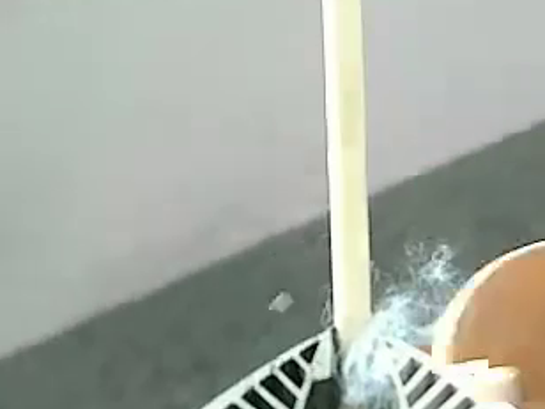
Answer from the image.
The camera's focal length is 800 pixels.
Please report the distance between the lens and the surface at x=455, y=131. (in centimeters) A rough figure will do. 49
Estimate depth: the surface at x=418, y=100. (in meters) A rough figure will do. 0.46
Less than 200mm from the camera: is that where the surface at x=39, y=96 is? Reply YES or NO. NO
